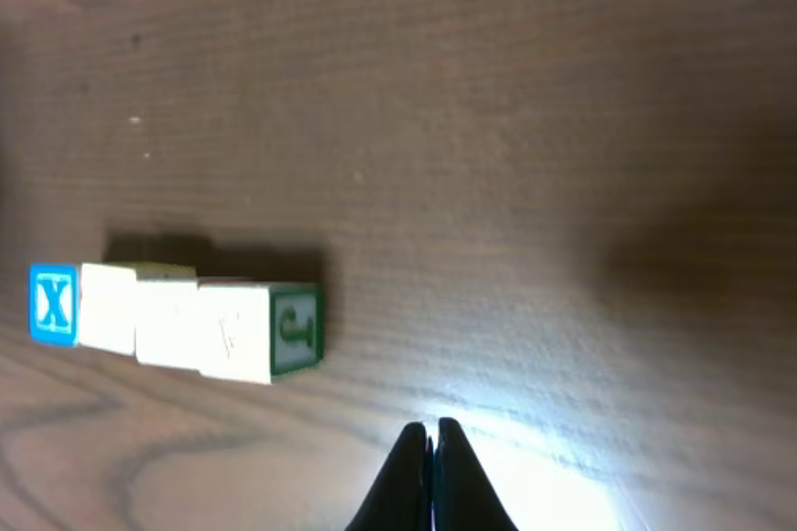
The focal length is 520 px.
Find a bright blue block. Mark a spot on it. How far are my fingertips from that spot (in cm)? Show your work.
Where the fingertips would meet: pixel (421, 464), depth: about 9.5 cm
Bright blue block: pixel (52, 277), depth: about 20.0 cm
Forward = object depth - fingertip depth = 20.0 - 9.5 = 10.5 cm
Right of the fingertips: about -14.5 cm
Down from the fingertips: about -3.4 cm
Straight-line distance = sqrt(forward^2 + right^2 + down^2) = sqrt(10.5^2 + (-14.5)^2 + (-3.4)^2) = 18.2 cm
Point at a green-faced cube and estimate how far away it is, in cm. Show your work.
Location: (263, 324)
Edge pixels: (200, 332), (323, 332)
Size in the image = 323 - 200 = 123 px
Real size: about 4.1 cm
Distance = focal length * real size / size in the image = 520 * 4.1 / 123 = 17.3 cm
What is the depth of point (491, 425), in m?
0.164
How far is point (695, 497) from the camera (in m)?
0.141
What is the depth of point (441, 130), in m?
0.168
